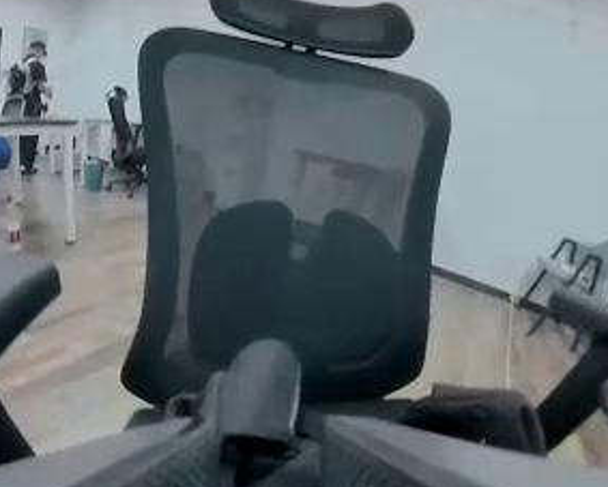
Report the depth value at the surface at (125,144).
~291.1cm
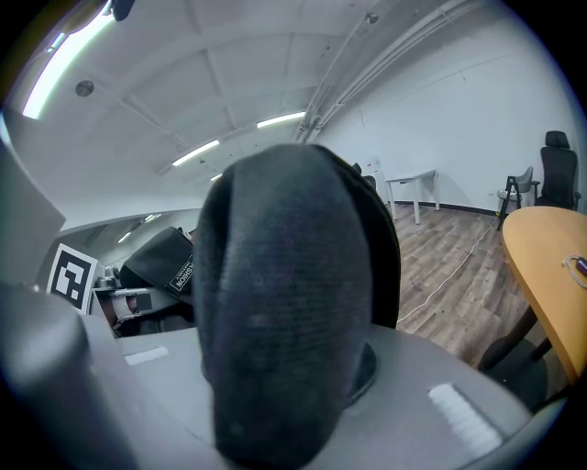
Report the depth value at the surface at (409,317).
~76.3cm
